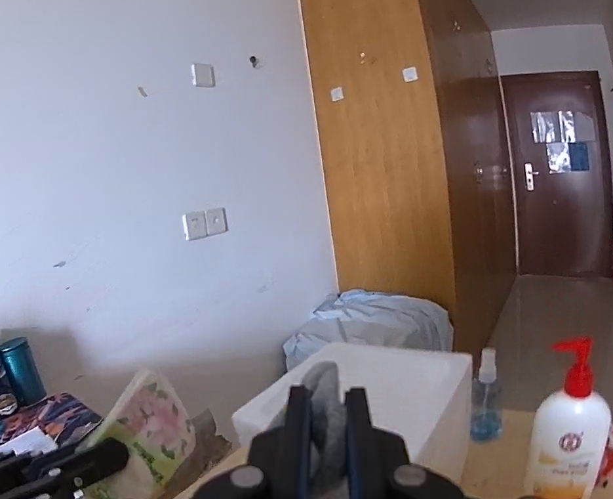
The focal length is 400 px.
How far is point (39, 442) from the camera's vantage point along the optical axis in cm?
54.7

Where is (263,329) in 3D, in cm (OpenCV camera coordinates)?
(-16.7, 30.6, 151.7)

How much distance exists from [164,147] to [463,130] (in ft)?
4.71

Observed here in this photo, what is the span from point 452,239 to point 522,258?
8.295 feet

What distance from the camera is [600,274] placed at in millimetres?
3176

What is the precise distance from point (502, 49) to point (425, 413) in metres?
4.14

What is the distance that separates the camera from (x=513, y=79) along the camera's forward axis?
3327mm

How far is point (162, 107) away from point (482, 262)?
6.090 ft

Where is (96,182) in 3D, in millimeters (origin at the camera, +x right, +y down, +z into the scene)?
(-574, -197, 989)

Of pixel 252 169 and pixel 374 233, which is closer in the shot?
pixel 252 169

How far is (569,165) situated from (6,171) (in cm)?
407.4

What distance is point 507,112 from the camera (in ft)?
11.28

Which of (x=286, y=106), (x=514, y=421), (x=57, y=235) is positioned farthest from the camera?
(x=286, y=106)

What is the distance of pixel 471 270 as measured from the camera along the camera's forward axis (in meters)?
1.92

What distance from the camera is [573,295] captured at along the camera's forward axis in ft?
9.32

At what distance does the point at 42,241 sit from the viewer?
2.813ft

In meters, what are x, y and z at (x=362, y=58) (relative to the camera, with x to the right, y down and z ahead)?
(0.239, -0.860, 1.642)

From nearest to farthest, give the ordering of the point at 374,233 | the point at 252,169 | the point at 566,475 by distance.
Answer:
the point at 566,475 → the point at 252,169 → the point at 374,233

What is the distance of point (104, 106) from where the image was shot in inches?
39.30

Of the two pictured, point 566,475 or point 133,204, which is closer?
point 566,475

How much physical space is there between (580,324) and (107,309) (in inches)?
109.64

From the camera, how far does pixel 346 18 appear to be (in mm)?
1636

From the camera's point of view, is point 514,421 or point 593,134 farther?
point 593,134
